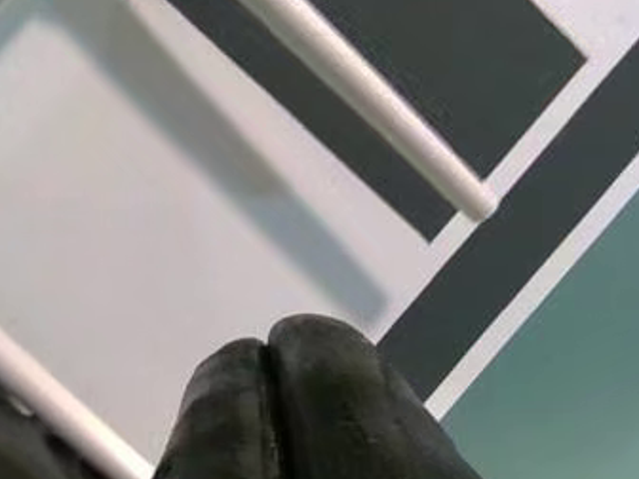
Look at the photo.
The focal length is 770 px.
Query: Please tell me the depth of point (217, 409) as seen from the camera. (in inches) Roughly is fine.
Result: 3 inches
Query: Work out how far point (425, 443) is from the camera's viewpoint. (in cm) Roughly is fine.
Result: 7 centimeters
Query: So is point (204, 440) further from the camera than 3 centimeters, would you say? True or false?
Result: True
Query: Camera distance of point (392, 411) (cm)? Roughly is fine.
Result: 7 centimeters
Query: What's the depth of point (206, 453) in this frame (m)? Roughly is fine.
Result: 0.07 meters
